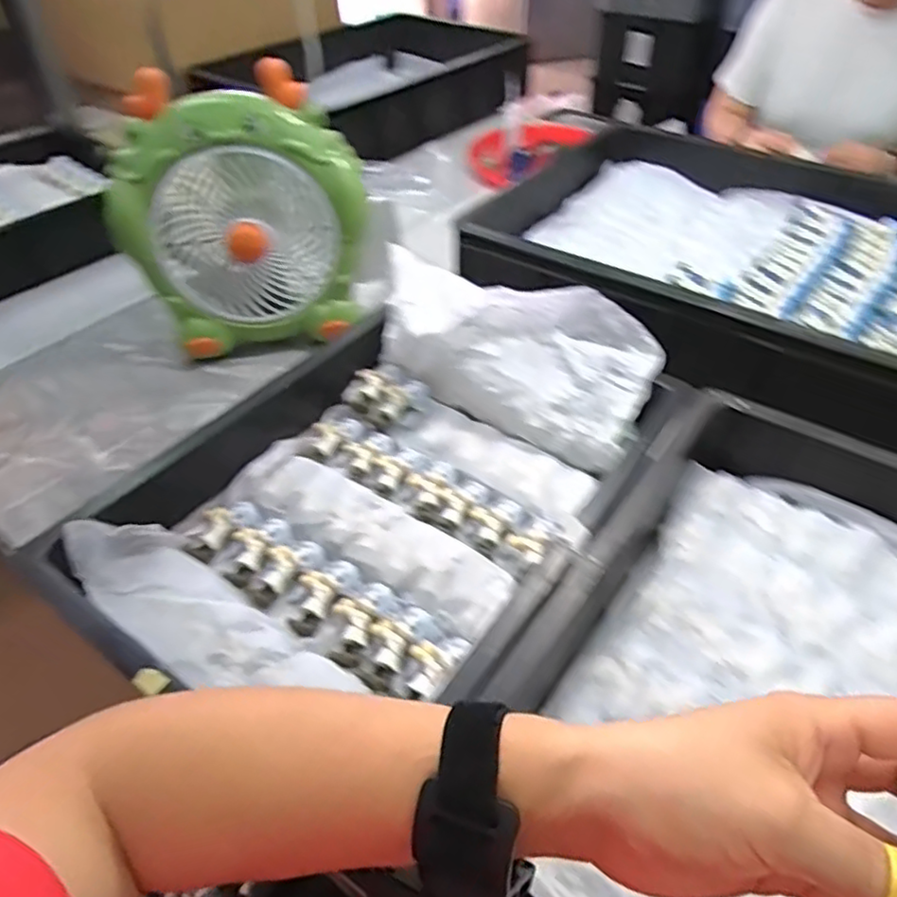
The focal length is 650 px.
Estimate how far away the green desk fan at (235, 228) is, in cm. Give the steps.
Edges: (262, 58), (262, 344)
Physical span ≈ 33.6 cm
Span in the image = 344 - 58 = 286 px
Distance from the camera = focal length × physical span / span in the image = 650 × 33.6 / 286 = 76.4 cm
